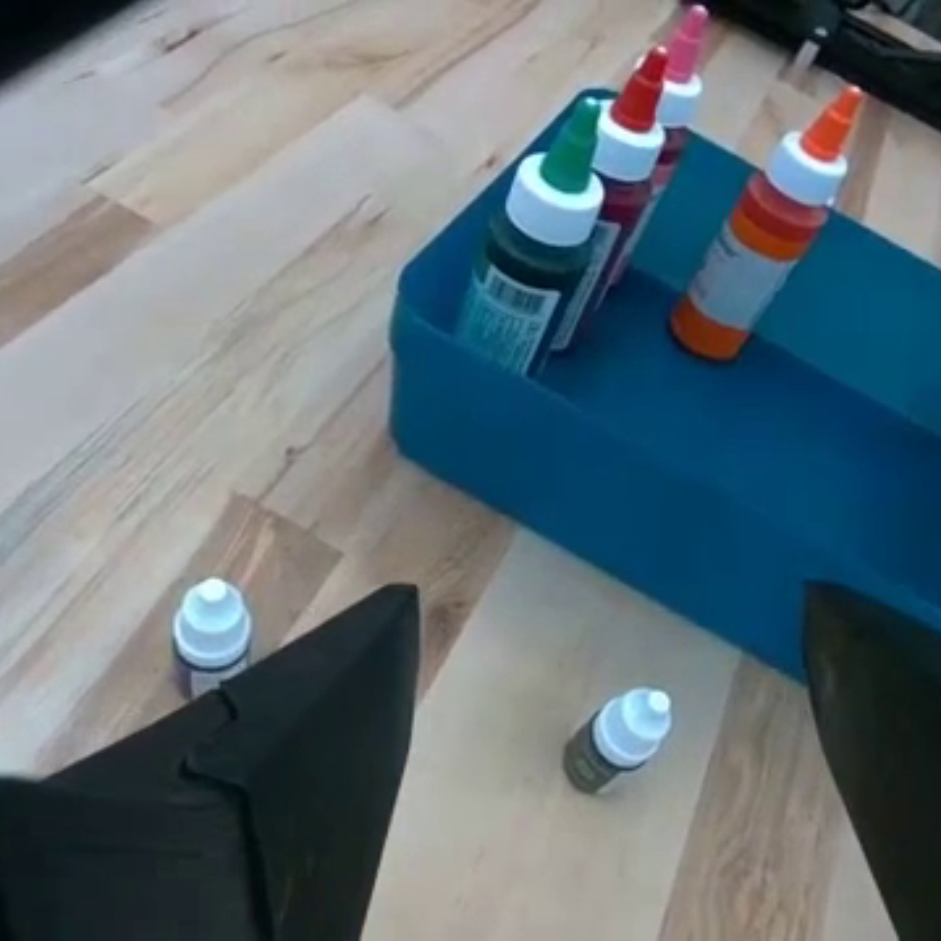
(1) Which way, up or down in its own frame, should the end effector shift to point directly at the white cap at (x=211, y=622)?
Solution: Down
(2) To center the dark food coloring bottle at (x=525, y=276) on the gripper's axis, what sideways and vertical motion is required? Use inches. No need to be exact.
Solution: Left: 1in, up: 1in
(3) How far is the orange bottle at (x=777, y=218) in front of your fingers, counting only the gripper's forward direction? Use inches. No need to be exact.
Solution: Approx. 10in
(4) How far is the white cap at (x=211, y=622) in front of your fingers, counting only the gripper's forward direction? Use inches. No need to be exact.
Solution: Approx. 3in
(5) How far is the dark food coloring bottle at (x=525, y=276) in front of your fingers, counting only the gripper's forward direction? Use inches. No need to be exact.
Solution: Approx. 7in
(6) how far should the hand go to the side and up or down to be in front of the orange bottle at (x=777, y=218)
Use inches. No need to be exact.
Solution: Right: 3in, up: 1in
